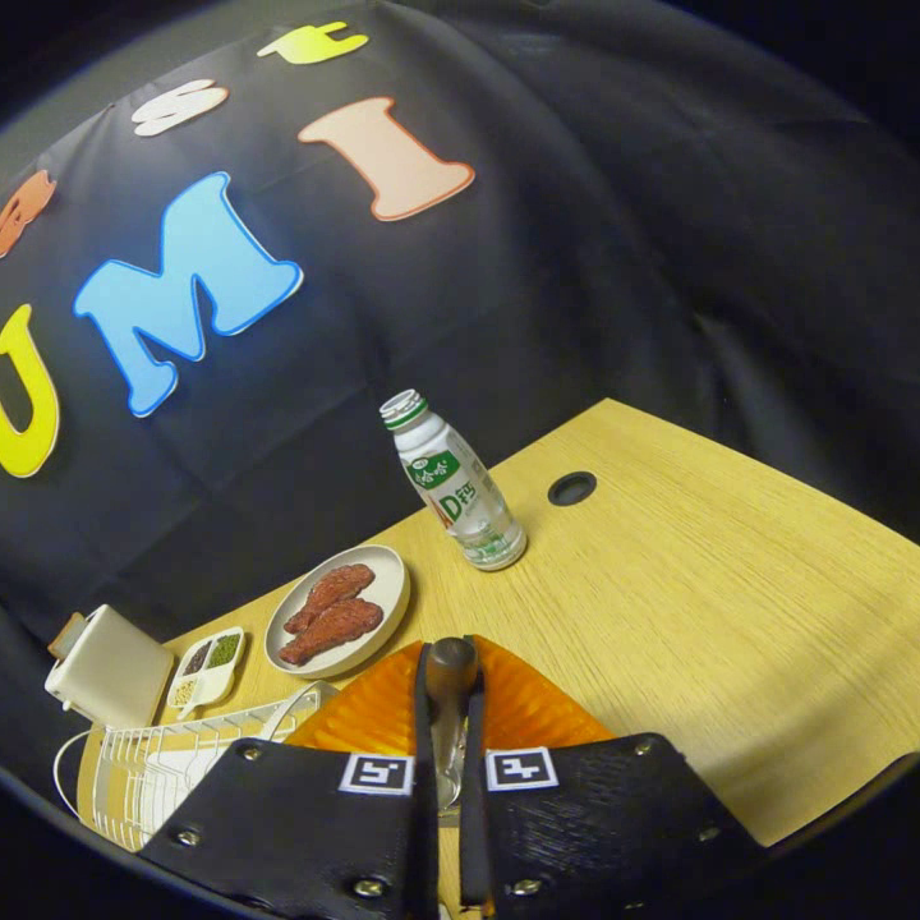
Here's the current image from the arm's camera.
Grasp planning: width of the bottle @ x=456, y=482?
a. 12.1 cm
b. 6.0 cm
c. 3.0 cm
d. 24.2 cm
b. 6.0 cm
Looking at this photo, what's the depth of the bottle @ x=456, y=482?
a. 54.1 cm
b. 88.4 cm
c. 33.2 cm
c. 33.2 cm
